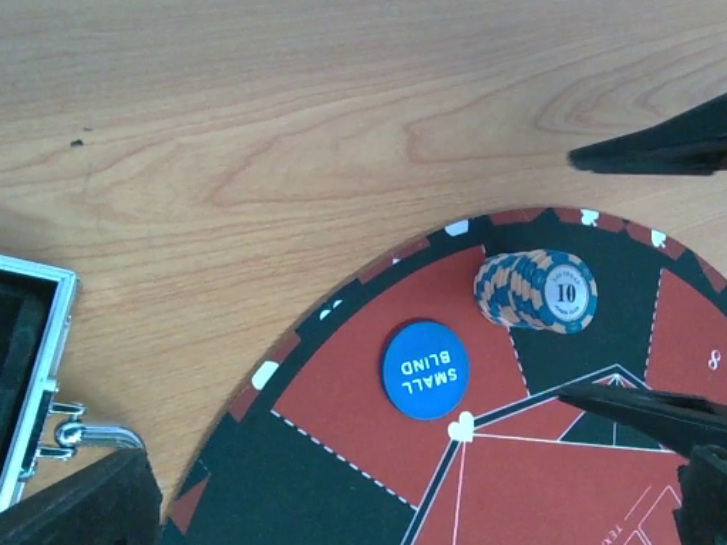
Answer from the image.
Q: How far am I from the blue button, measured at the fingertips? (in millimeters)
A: The blue button is 186mm away.
